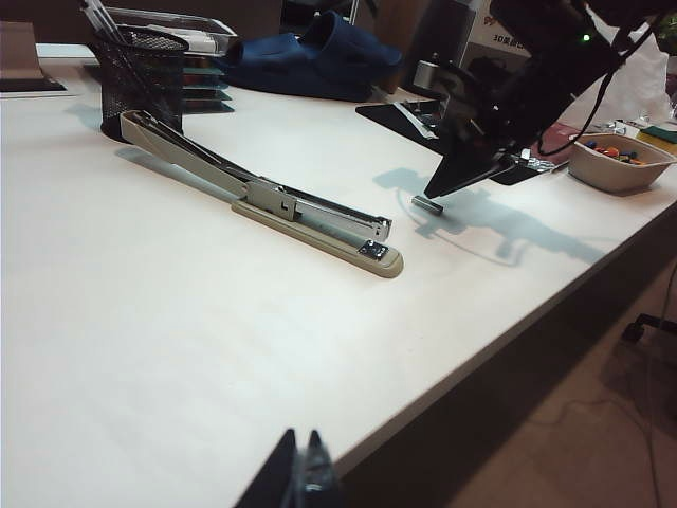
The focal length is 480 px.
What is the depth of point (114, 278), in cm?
32.5
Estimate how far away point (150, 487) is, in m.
0.217
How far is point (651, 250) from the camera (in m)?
2.409
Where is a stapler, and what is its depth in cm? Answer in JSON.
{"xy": [349, 233], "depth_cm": 42.2}
